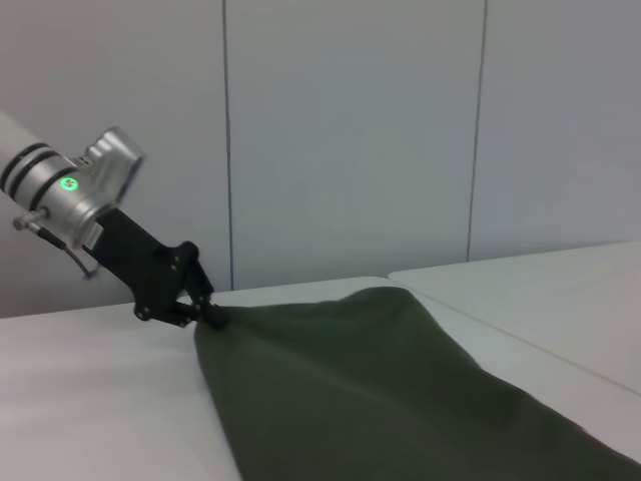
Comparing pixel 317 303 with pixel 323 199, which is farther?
pixel 323 199

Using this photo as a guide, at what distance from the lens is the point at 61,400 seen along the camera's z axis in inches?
19.60

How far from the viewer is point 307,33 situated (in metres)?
0.845

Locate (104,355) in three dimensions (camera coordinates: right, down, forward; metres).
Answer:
(-0.216, 0.110, 0.593)

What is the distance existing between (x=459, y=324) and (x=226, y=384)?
300 millimetres

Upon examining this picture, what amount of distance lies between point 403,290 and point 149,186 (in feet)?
1.183

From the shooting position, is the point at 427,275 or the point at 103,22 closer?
the point at 103,22

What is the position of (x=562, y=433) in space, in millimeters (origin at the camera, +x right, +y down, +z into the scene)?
(166, 135, 432)

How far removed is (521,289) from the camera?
0.840m

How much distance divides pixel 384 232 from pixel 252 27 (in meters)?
0.361

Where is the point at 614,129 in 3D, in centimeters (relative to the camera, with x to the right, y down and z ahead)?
(50.2, -19.5, 107.0)

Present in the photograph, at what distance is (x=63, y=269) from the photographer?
30.89 inches

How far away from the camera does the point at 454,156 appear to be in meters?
0.973

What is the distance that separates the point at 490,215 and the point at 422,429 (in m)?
0.645

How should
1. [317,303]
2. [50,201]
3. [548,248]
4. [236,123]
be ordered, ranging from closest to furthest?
1. [50,201]
2. [317,303]
3. [236,123]
4. [548,248]

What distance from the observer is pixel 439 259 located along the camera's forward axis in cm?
101.1

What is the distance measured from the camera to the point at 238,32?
2.665 feet

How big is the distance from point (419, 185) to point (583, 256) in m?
0.320

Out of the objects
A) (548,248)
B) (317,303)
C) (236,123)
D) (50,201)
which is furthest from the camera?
(548,248)

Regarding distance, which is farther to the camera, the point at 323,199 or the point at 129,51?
the point at 323,199

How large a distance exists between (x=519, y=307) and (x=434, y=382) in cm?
28.8

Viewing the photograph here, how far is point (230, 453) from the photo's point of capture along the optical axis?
0.421 metres

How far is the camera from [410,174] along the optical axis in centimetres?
95.2
